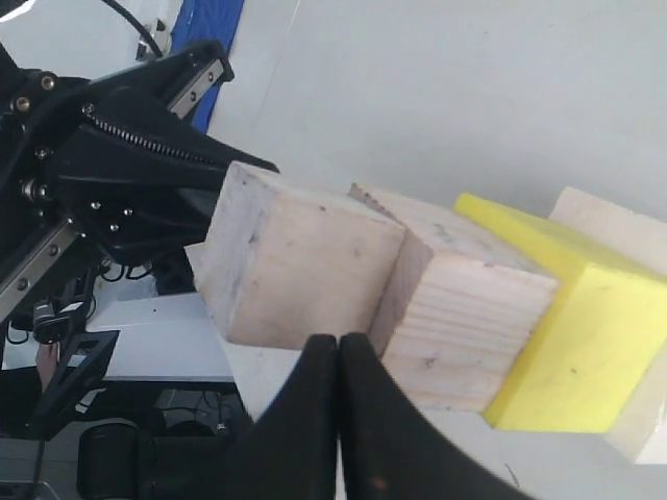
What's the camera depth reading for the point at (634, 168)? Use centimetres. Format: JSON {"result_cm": 28.9}
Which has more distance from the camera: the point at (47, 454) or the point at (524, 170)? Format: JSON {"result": "point at (47, 454)"}
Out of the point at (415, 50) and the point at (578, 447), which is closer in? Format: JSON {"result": "point at (578, 447)"}
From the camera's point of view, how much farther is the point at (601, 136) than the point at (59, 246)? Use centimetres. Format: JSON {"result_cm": 7.6}
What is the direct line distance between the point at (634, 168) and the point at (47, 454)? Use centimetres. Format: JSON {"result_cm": 54.4}
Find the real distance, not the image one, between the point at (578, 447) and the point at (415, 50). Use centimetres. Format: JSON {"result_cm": 36.5}
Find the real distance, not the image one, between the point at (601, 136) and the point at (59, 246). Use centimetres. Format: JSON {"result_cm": 30.1}
